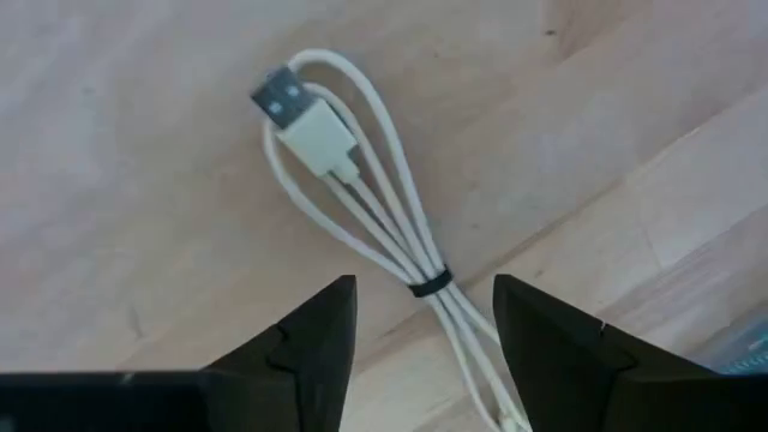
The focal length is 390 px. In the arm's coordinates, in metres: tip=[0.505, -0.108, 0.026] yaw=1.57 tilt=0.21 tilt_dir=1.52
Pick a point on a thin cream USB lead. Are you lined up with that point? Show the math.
Thin cream USB lead: at (313, 124)
Spot straight below the gripper: (406, 258)
Offset right in the image ≈ -0.027 m
Offset up in the image ≈ 0.044 m
Image right, in the arm's axes = (cos(yaw), sin(yaw)) = (cos(1.57), sin(1.57)) = (0.001, 1.000)
Image up, in the arm's axes = (-sin(yaw), cos(yaw)) = (-1.000, 0.001)
Move = offset right * image right + offset up * image up = -0.027 * (0.001, 1.000) + 0.044 * (-1.000, 0.001) = (-0.044, -0.027) m
Target = tip + move = (0.505, -0.108) + (-0.044, -0.027) = (0.461, -0.135) m
Length of the move = sqrt((-0.044)^2 + (-0.027)^2) = 0.052 m
Lined up (within 0.02 m)? 0.052 >= 0.02, so no
